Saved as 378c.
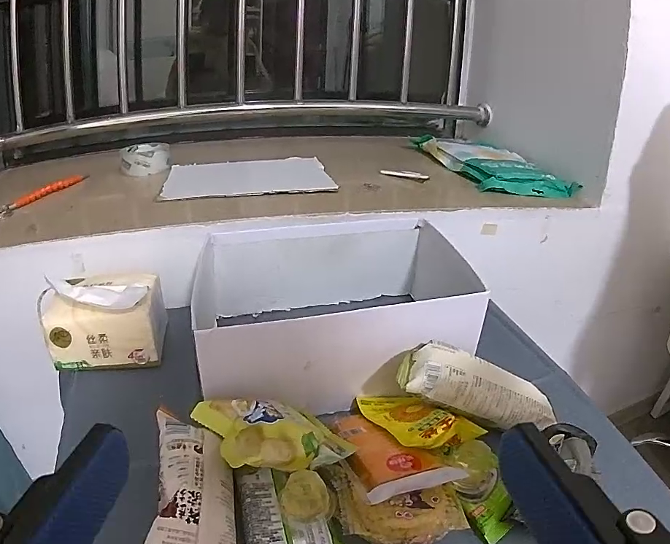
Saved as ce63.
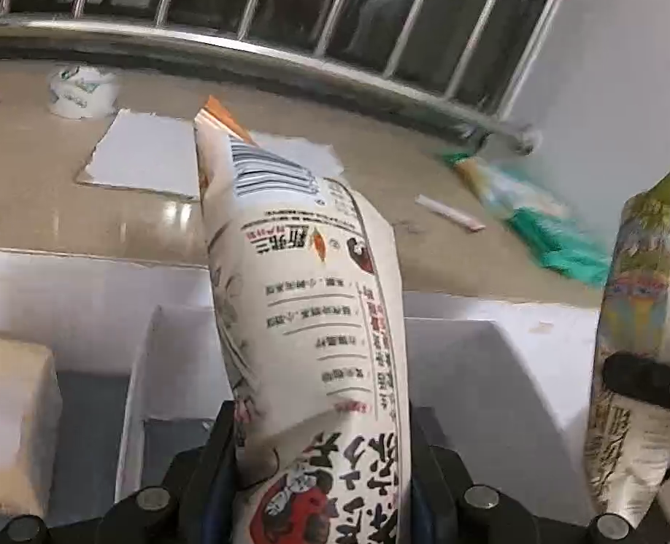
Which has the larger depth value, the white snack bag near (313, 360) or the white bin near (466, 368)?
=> the white bin
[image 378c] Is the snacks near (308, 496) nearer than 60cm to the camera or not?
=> yes
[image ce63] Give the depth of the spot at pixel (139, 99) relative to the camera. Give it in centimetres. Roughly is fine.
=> 54cm
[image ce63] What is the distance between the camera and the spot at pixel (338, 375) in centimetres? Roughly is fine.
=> 9cm
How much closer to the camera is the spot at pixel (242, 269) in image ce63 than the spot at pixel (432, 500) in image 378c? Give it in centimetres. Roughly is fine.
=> 20cm
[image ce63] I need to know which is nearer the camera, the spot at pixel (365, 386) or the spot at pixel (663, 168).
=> the spot at pixel (365, 386)
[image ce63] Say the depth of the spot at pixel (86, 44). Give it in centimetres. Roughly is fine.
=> 61cm
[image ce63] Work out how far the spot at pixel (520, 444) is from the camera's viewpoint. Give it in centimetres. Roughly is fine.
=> 32cm
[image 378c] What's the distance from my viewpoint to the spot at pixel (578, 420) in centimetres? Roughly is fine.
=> 43cm
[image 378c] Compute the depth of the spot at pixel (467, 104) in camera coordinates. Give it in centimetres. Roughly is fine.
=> 113cm
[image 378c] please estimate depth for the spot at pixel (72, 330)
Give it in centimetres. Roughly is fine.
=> 42cm
